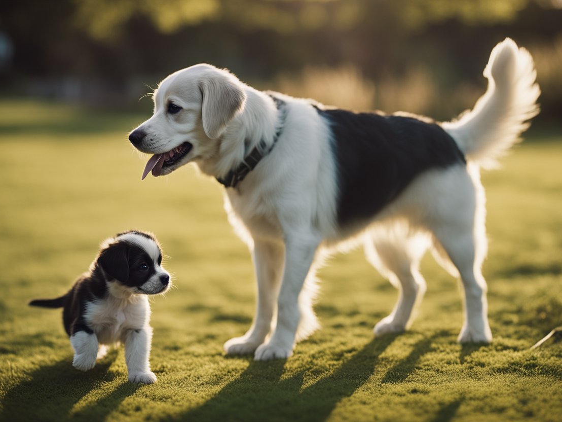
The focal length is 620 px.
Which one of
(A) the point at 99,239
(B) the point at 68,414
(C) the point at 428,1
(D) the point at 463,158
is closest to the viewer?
(B) the point at 68,414

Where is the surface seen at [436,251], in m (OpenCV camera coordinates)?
(1.03, 0.27, 4.10)

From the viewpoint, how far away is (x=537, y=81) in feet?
48.7

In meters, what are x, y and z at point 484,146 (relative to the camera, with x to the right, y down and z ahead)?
(1.38, -0.44, 4.20)

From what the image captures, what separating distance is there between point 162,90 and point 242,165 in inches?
23.8

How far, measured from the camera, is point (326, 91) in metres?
15.8

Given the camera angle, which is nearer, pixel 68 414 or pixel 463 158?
pixel 68 414

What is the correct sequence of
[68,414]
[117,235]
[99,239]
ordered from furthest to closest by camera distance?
1. [99,239]
2. [117,235]
3. [68,414]

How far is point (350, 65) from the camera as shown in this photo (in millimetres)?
25211

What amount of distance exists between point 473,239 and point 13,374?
9.41 ft

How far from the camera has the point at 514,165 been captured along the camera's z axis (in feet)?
37.6

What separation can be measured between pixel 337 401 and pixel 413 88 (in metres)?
13.9

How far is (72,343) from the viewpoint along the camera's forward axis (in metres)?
3.20

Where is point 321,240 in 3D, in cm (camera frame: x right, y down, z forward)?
(24, 17, 369)

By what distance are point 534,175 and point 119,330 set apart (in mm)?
8870

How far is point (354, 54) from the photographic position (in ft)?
85.0

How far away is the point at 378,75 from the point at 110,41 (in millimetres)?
13593

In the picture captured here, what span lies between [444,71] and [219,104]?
919 inches

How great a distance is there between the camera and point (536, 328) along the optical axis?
13.3ft

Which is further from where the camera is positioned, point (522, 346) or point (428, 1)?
point (428, 1)

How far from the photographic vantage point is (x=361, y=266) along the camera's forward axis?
6374mm

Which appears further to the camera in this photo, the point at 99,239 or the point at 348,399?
the point at 99,239

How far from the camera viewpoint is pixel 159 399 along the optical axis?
296 cm
